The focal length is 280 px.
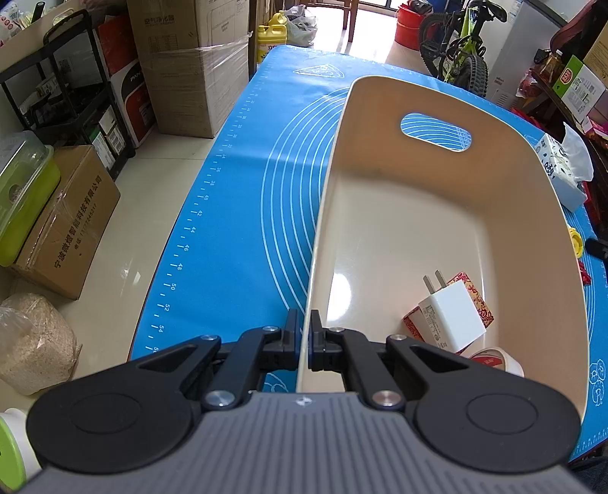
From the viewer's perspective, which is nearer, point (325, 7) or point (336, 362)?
point (336, 362)

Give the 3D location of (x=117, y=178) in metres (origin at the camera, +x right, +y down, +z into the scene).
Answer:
(-0.674, -0.249, 0.835)

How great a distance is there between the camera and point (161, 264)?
0.785 feet

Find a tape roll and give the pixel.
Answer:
(494,361)

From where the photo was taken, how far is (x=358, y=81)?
0.680 ft

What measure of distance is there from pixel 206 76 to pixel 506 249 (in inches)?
35.02

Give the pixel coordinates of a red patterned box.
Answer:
(477, 294)

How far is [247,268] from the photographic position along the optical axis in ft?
0.809

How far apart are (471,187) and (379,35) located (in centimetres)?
214.8

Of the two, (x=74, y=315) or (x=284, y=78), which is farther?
(x=74, y=315)

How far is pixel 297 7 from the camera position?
1.267 meters

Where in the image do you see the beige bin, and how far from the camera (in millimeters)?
(547, 235), 184 millimeters

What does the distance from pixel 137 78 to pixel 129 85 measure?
4.2 centimetres

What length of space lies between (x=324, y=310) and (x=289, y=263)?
53 millimetres

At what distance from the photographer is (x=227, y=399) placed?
5.7 cm

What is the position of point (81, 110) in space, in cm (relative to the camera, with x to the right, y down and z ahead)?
(-66.0, -40.6, 56.8)

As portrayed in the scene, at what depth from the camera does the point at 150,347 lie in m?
0.203

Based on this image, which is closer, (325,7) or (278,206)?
(278,206)

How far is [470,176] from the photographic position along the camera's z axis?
277mm

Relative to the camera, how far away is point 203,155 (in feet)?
2.983
